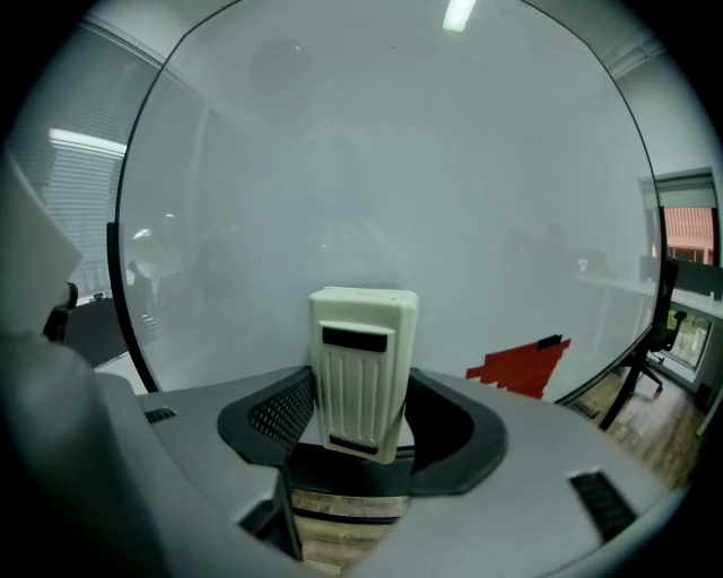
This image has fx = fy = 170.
Input: Camera distance of the white ribbed whiteboard eraser at pixel (362, 366) in inches? Use a full sentence.
Output: The white ribbed whiteboard eraser at pixel (362, 366) lies at roughly 3.0in from the camera.
Input: I'd like the distance from the camera to the glossy whiteboard at pixel (383, 168). Give it in inches. Use a full sentence.
Output: From the lens, the glossy whiteboard at pixel (383, 168) is about 3.7in away.
Input: If I'm looking through this camera, how far away is point (292, 184) in inches? Use a full sentence.
Output: The distance from the camera to point (292, 184) comes out to 3.9in.
